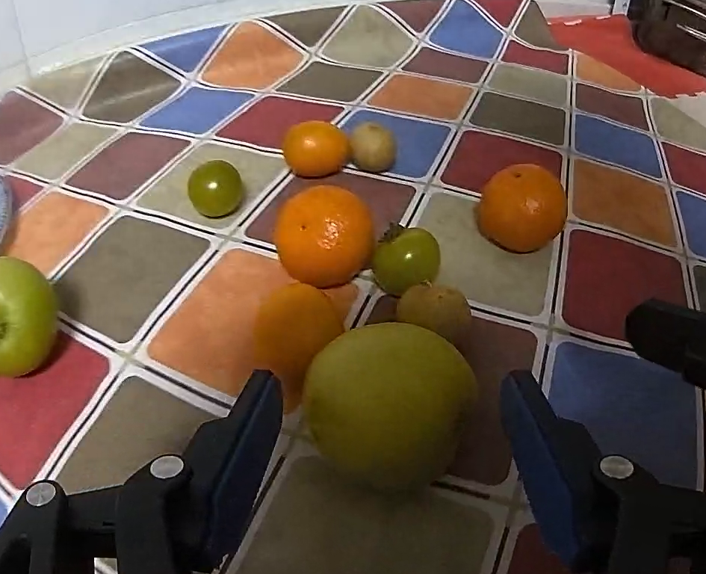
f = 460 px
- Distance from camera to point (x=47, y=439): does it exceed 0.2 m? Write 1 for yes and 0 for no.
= 0
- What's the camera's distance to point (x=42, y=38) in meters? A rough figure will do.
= 0.28
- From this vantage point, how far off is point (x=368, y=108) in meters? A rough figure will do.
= 0.30
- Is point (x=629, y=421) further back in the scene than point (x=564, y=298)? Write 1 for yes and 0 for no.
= 0
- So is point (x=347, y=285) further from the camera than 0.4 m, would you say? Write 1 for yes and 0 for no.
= 0
